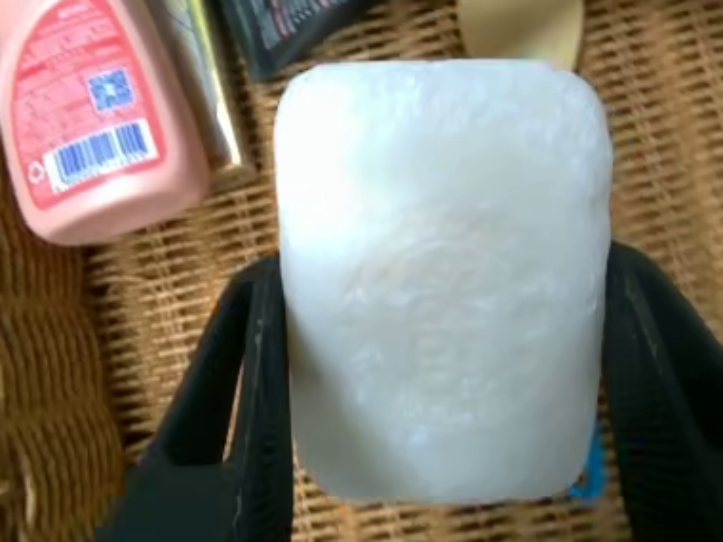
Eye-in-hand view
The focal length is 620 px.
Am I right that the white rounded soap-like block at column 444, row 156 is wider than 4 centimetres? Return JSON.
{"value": true}
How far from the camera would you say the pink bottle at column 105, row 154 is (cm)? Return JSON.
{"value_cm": 16.5}
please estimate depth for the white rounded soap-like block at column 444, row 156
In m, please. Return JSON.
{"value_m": 0.098}
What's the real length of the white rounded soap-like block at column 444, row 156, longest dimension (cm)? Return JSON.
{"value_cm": 7.7}
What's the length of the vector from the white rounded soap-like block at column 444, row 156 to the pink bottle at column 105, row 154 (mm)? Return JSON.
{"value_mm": 110}
